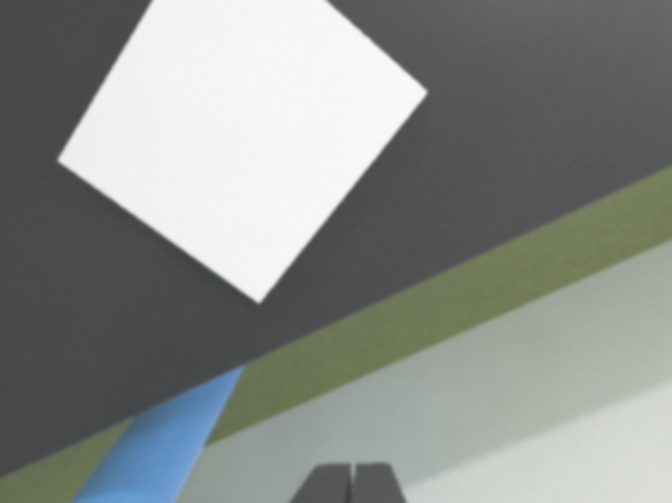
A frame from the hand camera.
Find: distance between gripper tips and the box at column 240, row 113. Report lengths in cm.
31 cm.

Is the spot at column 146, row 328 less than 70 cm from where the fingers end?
Yes.

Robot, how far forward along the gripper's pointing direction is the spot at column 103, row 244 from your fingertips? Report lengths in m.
0.32 m.

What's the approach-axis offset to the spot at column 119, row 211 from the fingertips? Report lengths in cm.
32 cm.

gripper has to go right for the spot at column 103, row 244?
No.

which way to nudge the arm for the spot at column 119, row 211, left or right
Left.

